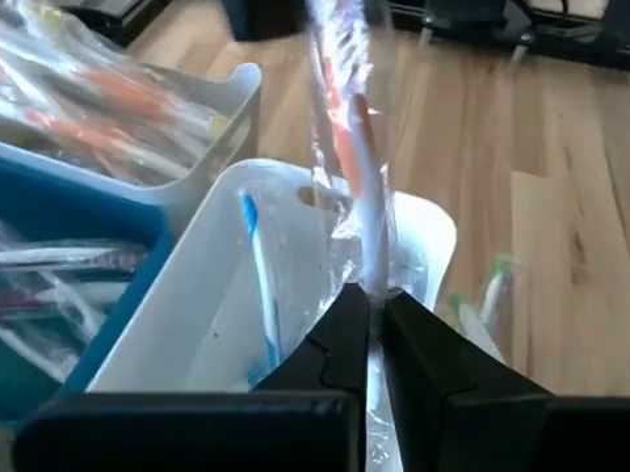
In camera coordinates, the blue toothbrush at (260, 281) has a depth of 22cm.
Seen from the camera, pixel (20, 97) lies further off than the white bin at (436, 228) by about 4cm.
The distance between the lens and pixel (38, 300) is 25cm.
By my estimate, pixel (30, 209) is 28cm from the camera.
Checking pixel (71, 81) against pixel (562, 155), the farther from the camera turns out to be pixel (562, 155).
The camera is separated from pixel (538, 142) by 39cm.
From the lens, pixel (61, 353) is about 25cm away.
